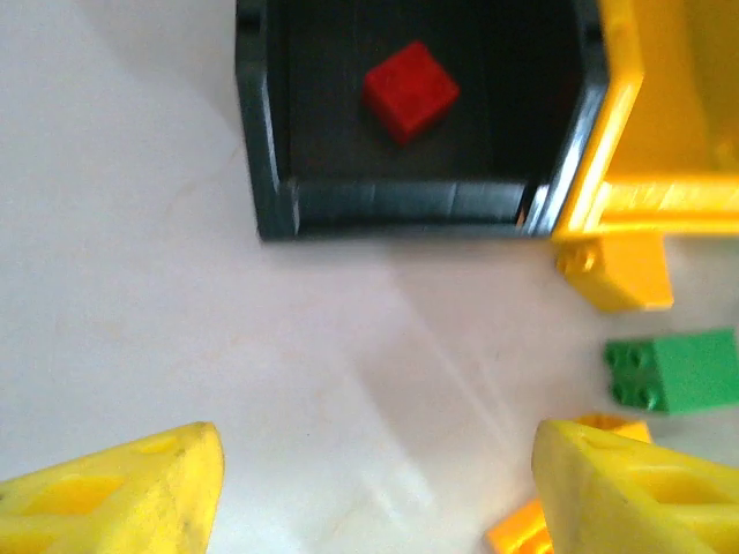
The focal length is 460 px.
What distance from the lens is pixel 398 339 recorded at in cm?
20.4

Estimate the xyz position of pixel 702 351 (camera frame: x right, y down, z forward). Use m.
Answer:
(0.138, 0.031, 0.187)

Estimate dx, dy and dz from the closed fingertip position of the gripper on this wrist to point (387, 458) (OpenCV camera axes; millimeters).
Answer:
(6, 44, 101)

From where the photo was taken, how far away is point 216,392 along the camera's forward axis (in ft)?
0.627

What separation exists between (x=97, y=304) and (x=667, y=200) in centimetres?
24.3

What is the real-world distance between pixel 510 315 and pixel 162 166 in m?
0.174

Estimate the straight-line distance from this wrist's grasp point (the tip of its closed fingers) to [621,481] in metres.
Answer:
0.045

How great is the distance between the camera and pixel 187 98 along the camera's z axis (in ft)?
0.696

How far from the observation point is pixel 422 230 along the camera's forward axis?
0.596 ft

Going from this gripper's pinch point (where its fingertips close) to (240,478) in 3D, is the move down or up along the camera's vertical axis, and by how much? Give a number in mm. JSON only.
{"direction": "down", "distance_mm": 49}

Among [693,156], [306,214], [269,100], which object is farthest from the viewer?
[693,156]

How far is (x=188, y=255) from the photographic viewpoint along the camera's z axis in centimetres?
20.0

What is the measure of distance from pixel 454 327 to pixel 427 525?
0.086m

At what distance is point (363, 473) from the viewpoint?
0.192 metres

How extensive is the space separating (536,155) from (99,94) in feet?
0.644

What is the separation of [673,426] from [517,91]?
17.1 centimetres

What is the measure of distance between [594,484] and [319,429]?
0.140 m

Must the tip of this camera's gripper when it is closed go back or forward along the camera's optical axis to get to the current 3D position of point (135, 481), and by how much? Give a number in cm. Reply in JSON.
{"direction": "back", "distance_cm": 2.6}

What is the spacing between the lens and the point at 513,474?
0.200 m

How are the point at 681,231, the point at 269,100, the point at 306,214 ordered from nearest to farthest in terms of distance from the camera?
the point at 269,100 → the point at 306,214 → the point at 681,231

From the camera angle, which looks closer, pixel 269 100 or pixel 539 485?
pixel 539 485

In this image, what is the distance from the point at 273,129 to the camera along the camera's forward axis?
15.1cm

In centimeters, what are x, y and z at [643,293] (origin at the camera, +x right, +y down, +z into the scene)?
(11.4, 0.7, 18.8)

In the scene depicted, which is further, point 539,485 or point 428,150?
point 428,150

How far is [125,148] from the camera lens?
204 mm

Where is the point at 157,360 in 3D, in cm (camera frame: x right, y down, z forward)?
(-9.0, 3.6, 19.1)

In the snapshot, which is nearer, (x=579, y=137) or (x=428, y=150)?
(x=579, y=137)
